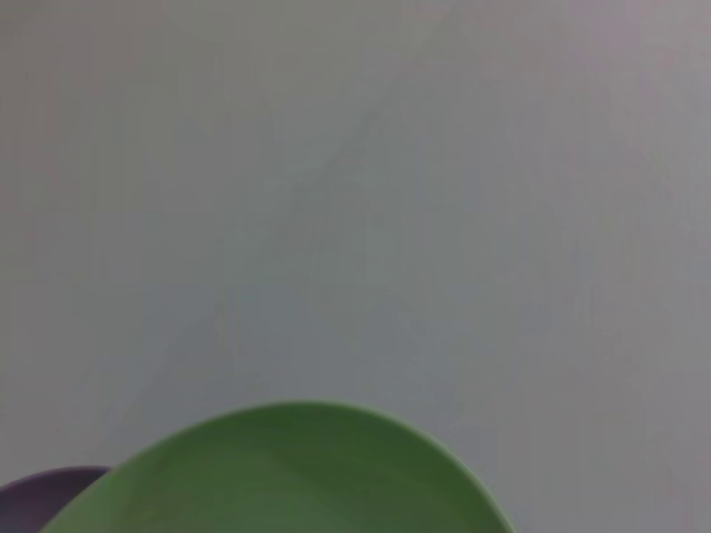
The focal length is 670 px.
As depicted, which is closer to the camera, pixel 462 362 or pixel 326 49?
pixel 462 362

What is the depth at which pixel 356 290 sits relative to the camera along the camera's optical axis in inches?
26.79

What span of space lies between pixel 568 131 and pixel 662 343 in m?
0.256

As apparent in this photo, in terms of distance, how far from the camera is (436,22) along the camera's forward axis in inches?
32.87

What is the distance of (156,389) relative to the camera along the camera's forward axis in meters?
0.648

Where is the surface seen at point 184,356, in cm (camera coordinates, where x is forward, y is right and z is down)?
(66.1, -17.4, 8.7)

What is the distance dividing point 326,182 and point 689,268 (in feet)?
1.245

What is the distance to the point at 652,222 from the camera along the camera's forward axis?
69.1cm

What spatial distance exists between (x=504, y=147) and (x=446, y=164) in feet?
0.226

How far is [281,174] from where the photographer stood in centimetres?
74.9

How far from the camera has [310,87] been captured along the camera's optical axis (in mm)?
802

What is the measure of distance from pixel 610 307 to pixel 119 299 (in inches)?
19.27

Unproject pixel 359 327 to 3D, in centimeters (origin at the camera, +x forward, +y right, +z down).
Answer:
(66.2, -0.4, 5.8)

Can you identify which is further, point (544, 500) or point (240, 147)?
point (240, 147)

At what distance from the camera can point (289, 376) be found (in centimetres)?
64.5

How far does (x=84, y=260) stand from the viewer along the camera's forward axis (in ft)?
2.345

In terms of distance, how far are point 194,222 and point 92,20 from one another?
348 mm

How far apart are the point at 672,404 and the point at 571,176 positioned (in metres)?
0.255

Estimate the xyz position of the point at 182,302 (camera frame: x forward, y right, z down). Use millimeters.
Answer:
(687, -184, 35)

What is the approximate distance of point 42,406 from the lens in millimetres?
646
